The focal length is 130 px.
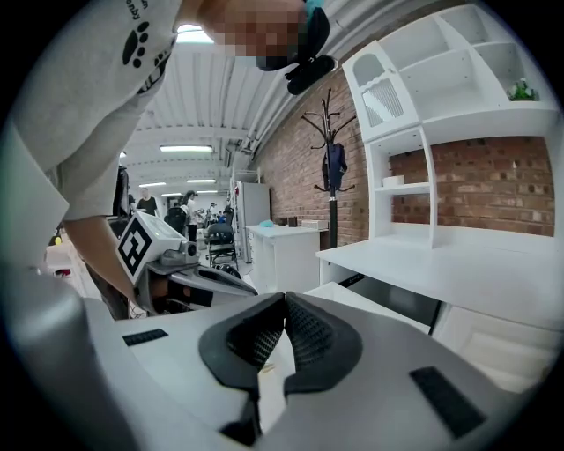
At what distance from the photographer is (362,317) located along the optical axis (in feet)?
0.201

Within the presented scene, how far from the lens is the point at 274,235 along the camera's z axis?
3.670 ft

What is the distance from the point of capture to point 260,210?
266.2 cm

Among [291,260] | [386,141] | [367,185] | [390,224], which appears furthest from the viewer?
[291,260]

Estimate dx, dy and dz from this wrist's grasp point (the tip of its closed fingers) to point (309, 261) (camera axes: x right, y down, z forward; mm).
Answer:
(272, 304, 1218)

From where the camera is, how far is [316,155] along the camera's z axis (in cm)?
125.1

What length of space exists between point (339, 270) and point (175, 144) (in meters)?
3.781

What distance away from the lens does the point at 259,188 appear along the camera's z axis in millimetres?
2651

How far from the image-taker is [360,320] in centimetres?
5.9

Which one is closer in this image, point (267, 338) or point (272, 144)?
point (267, 338)

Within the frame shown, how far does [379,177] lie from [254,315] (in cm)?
91.8

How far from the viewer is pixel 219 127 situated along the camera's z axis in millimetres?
2415

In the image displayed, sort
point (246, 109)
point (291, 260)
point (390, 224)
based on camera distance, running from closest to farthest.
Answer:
1. point (390, 224)
2. point (291, 260)
3. point (246, 109)

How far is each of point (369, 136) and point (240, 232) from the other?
7.823 ft

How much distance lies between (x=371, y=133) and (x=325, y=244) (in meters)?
1.048

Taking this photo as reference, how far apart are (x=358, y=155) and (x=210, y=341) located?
1203mm

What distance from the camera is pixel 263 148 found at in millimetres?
2300

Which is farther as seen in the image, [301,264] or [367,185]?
[301,264]

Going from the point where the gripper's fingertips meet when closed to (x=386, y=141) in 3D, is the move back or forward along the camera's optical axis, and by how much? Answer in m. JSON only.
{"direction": "forward", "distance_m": 0.454}

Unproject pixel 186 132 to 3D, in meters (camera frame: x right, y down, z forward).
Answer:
(-2.190, -2.113, 2.224)

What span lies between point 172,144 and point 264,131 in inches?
85.94

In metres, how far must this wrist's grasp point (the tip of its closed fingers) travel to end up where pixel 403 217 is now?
0.967

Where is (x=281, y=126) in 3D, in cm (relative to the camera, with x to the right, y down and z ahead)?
(-3.3, -147.0, 168.6)

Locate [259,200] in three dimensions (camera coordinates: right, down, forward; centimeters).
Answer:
(-49.4, -52.9, 265.2)

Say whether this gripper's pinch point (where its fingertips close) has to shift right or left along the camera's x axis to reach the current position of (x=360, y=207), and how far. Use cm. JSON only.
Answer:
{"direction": "right", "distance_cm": 61.1}

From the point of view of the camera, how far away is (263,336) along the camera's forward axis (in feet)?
0.247

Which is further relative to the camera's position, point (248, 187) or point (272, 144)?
point (248, 187)
